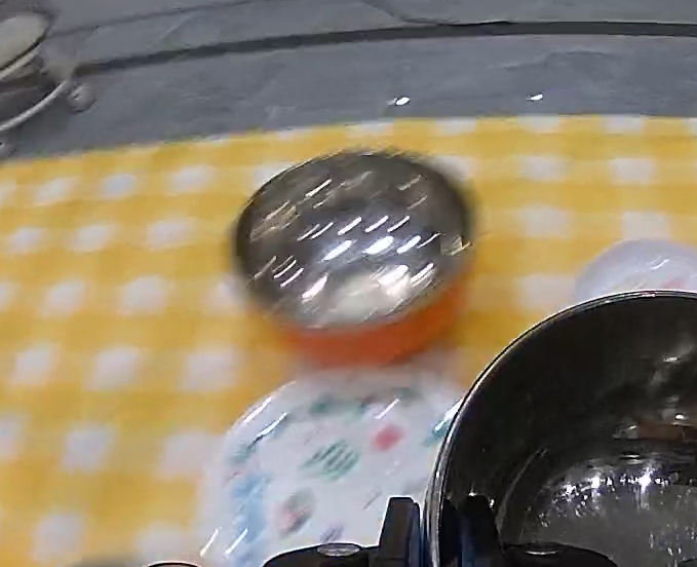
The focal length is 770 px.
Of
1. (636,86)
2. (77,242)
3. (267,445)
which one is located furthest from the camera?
(636,86)

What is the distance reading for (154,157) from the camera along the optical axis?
593 mm

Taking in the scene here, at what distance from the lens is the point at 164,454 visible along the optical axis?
1.310 feet

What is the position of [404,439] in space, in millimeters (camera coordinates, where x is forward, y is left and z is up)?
(374, -27, -77)

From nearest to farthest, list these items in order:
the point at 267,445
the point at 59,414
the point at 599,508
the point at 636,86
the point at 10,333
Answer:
1. the point at 599,508
2. the point at 267,445
3. the point at 59,414
4. the point at 10,333
5. the point at 636,86

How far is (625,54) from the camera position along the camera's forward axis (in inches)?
51.34

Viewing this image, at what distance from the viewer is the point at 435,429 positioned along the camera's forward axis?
0.371 meters

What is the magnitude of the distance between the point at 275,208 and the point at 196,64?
1.201 meters

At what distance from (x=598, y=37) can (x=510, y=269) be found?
108.9 cm

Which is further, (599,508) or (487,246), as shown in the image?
(487,246)

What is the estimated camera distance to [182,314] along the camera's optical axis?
0.468 metres

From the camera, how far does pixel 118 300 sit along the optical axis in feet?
1.599

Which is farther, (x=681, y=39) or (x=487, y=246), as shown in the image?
(x=681, y=39)

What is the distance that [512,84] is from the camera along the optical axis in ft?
4.198

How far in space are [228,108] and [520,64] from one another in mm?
533

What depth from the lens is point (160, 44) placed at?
160.9cm

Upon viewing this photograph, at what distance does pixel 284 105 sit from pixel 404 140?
838 millimetres

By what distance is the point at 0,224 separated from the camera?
57.4cm

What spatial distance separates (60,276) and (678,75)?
1.127 meters

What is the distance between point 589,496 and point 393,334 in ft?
0.689

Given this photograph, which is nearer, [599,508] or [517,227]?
[599,508]

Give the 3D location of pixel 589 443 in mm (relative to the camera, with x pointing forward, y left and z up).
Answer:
(171, -56, -37)

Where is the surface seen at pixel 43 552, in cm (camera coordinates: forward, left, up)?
(36.9, 16.6, -13.8)
